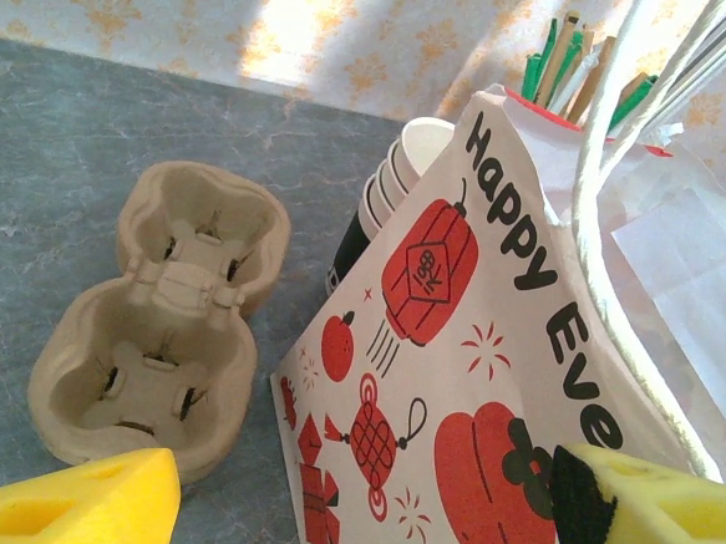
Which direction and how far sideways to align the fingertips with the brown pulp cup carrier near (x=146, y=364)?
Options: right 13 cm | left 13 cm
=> left 13 cm
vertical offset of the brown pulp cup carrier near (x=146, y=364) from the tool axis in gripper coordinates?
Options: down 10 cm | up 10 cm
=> down 10 cm
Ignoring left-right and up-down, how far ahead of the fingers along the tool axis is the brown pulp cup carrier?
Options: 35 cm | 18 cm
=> 18 cm
